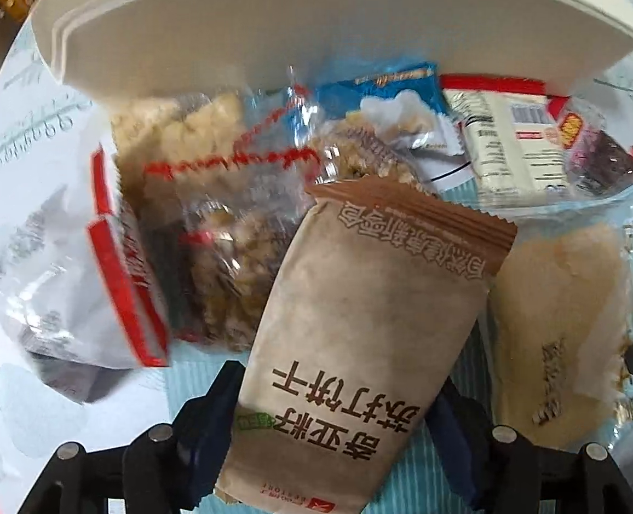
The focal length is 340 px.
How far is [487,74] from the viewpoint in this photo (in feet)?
0.48

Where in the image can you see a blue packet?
(396,103)

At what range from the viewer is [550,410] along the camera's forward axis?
9.3 cm

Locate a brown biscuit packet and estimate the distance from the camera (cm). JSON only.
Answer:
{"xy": [374, 316], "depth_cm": 7.5}

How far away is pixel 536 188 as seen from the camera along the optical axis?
0.387 feet

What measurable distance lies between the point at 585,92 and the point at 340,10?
172 millimetres

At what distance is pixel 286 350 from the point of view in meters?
0.08

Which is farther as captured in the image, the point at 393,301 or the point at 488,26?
the point at 488,26

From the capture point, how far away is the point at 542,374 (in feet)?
0.31

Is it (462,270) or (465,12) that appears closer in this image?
(462,270)

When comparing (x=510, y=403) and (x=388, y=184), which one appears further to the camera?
(x=510, y=403)

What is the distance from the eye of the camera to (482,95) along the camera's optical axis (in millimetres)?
136

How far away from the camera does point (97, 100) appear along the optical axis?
0.12 meters

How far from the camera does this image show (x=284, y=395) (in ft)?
0.26

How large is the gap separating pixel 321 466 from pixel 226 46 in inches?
6.01

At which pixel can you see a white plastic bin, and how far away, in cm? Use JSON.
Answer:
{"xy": [330, 21], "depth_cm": 11.0}

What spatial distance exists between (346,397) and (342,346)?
0.043ft

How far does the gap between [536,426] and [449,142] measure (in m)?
0.12

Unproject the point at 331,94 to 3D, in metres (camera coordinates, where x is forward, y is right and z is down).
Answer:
(0.141, 0.006, -0.074)

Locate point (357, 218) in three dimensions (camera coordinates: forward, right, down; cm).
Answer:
(7.6, 0.9, -0.9)
